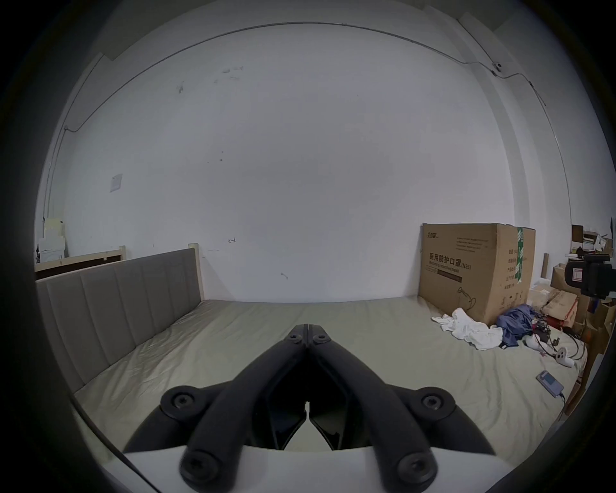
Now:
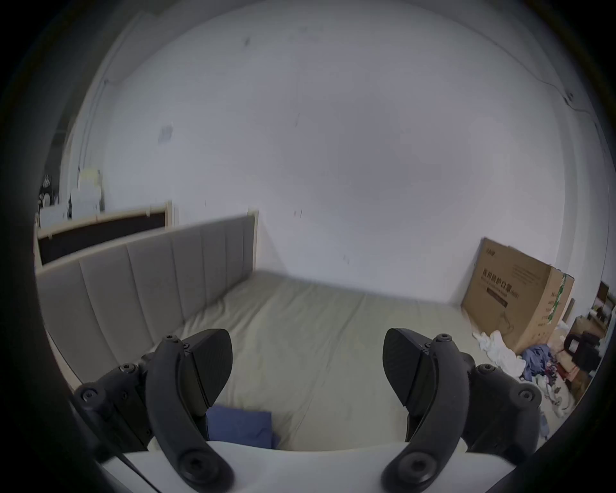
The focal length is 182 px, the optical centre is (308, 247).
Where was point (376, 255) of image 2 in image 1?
[312, 265]
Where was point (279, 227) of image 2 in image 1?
[218, 255]
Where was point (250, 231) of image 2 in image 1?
[191, 263]
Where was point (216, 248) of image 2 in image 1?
[157, 279]
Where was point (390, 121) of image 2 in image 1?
[303, 138]
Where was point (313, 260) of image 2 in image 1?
[253, 281]
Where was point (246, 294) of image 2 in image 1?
[192, 321]
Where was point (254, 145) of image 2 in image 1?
[189, 183]
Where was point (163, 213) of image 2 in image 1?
[118, 256]
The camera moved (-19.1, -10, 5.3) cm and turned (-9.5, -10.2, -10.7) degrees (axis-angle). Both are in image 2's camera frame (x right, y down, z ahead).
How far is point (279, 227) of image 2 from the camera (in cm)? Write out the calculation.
In image 1: (218, 255)
Lens distortion: too large to triangulate
Estimated depth ~ 111.8 cm
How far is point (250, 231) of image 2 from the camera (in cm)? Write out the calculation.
In image 1: (191, 263)
Lens distortion: too large to triangulate
Estimated depth ~ 103.6 cm
